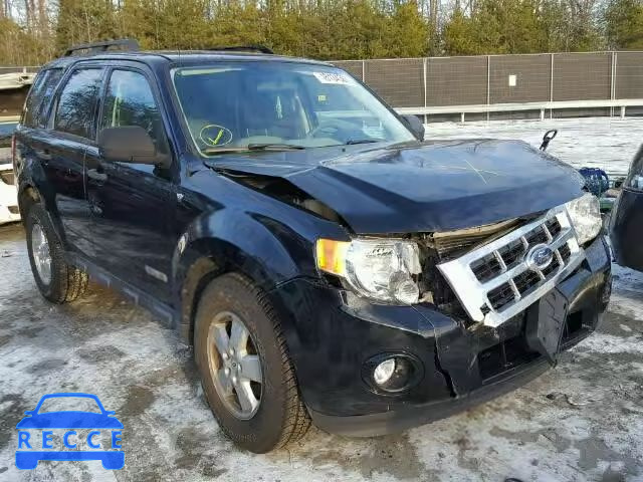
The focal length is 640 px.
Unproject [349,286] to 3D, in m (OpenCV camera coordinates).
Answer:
(0.11, 0.17, 2.46)

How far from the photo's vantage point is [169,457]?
3.03 m

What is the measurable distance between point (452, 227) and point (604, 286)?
3.85 feet

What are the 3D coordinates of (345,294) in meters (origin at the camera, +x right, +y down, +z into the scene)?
(0.09, 0.20, 2.44)

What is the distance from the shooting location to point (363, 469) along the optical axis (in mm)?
2855

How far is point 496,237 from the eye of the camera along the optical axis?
2.64 metres

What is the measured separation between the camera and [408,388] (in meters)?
2.49

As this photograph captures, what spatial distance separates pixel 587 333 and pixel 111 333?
314 centimetres

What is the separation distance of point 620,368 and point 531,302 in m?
1.45

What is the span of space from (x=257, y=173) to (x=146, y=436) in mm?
1452

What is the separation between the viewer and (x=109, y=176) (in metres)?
3.88

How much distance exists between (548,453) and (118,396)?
7.55 feet

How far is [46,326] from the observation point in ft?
15.6

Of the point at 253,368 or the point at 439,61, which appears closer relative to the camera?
the point at 253,368

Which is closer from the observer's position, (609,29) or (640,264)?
(640,264)

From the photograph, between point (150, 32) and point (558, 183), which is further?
point (150, 32)

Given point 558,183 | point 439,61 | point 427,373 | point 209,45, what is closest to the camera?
point 427,373

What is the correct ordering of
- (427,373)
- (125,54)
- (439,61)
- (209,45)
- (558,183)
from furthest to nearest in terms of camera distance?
(209,45) → (439,61) → (125,54) → (558,183) → (427,373)

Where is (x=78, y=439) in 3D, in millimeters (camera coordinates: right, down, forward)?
(-1209, 989, 3211)

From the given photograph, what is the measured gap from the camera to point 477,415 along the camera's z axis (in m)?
3.25

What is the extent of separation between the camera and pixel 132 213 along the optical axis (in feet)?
12.1

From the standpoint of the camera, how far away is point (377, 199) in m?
2.53

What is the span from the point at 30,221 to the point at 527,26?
103 ft
